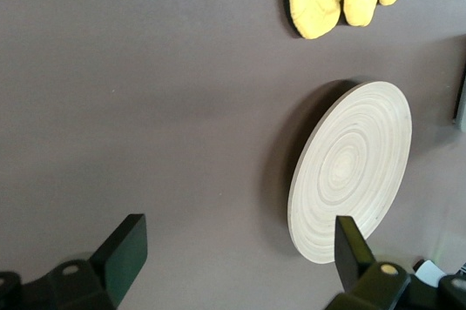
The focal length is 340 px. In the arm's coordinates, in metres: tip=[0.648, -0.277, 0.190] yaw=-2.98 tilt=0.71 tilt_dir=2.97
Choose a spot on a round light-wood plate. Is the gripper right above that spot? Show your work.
Round light-wood plate: at (348, 174)
Going straight down, the gripper lands at: (116, 130)
Gap right in the image ≈ 0.348 m
Gap up in the image ≈ -0.166 m
Image right, in the arm's axes = (cos(yaw), sin(yaw)) = (cos(-2.98), sin(-2.98)) = (-0.987, -0.161)
Image up, in the arm's axes = (-sin(yaw), cos(yaw)) = (0.161, -0.987)
Move = gap right * image right + gap up * image up = 0.348 * (-0.987, -0.161) + (-0.166) * (0.161, -0.987) = (-0.370, 0.108) m
New position = tip + move = (0.648, -0.277) + (-0.370, 0.108) = (0.278, -0.169) m
Distance to move = sqrt((-0.370)^2 + 0.108^2) = 0.385 m
Lined up (within 0.02 m)? 0.385 >= 0.02, so no
